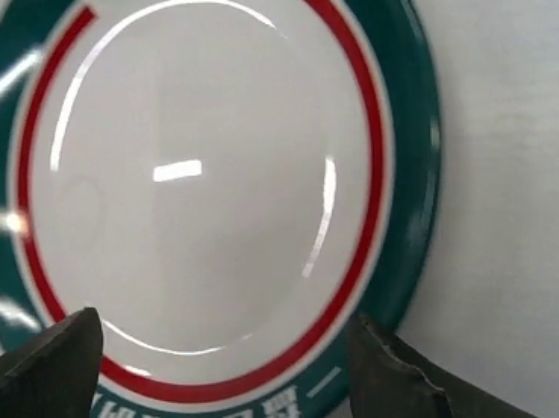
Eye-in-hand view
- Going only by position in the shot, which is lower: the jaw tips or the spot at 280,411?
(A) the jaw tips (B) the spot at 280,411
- (B)
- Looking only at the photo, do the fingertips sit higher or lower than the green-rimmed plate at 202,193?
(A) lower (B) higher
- (A)
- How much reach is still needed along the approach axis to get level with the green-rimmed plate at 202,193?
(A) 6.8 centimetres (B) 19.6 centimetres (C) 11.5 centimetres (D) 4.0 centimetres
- (A)
